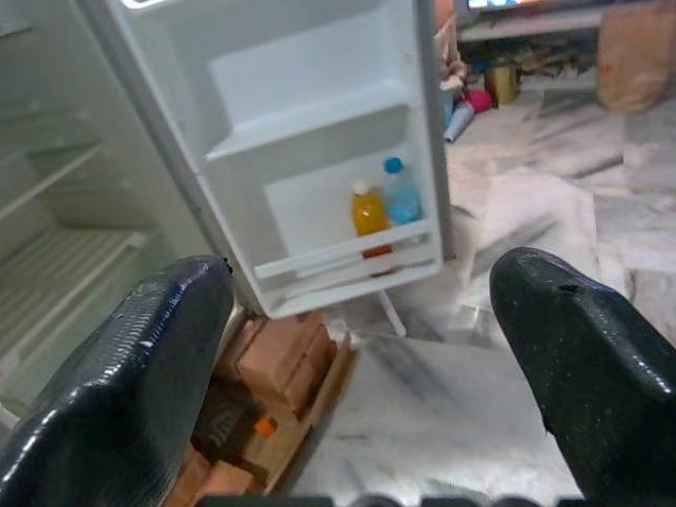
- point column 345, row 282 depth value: 0.813 meters
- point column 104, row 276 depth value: 0.721 meters
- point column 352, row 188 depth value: 0.742 meters
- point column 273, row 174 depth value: 0.724 meters
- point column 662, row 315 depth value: 0.956 meters
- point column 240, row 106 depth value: 0.646 meters
